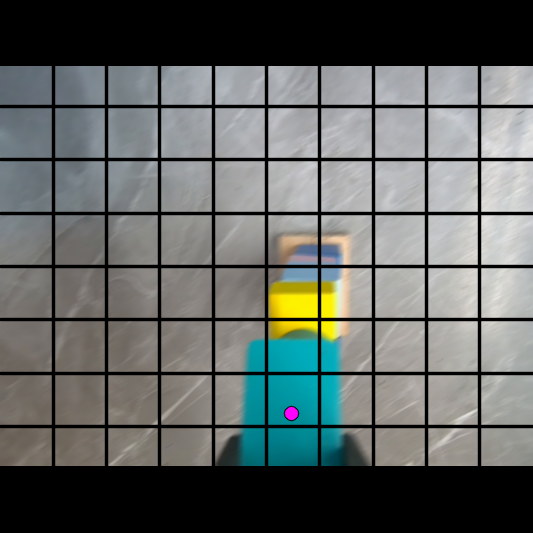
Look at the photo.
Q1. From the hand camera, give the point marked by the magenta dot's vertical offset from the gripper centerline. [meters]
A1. You need 0.017 m up.

